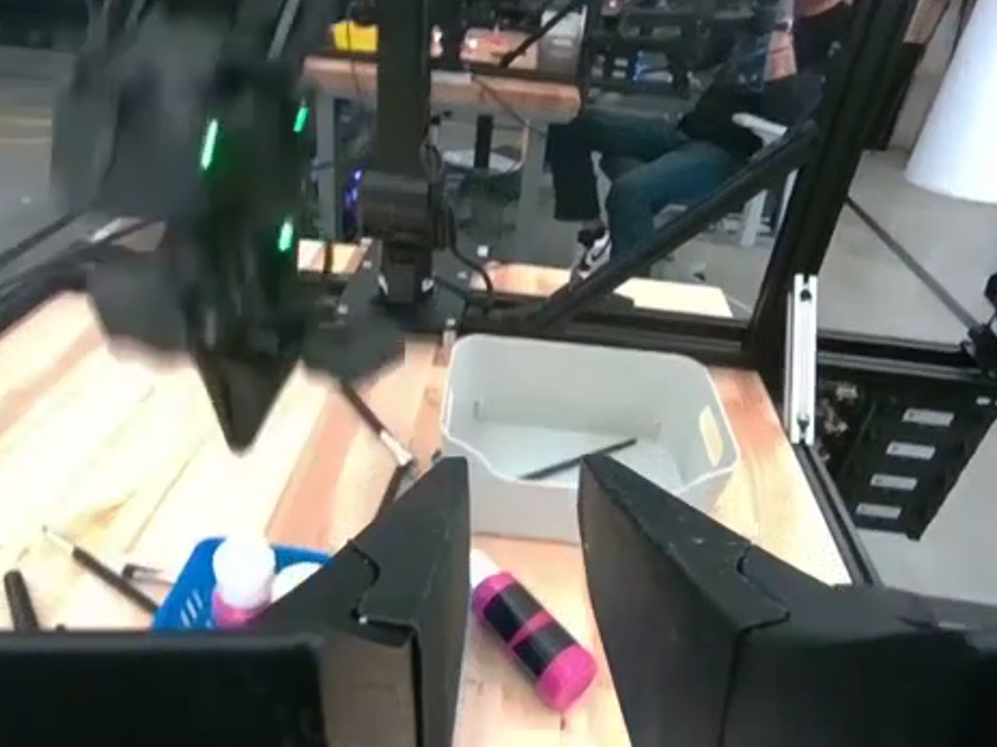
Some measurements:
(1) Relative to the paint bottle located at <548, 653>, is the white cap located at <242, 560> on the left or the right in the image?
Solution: left
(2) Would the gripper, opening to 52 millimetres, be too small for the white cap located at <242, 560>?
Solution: nope
